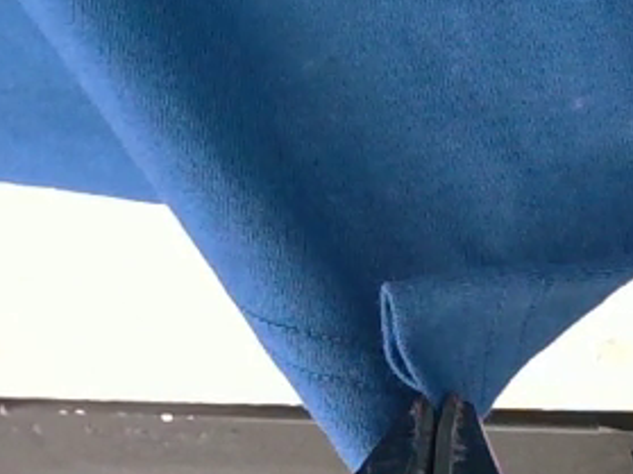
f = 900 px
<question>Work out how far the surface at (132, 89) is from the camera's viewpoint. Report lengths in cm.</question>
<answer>18.1 cm</answer>
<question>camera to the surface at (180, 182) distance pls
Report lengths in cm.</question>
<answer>18.0 cm</answer>
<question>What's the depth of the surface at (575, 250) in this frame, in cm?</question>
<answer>18.0 cm</answer>
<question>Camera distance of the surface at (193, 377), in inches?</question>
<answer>13.9 in</answer>
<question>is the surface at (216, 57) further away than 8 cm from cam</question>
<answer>Yes</answer>
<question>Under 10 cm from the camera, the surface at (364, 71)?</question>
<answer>No</answer>
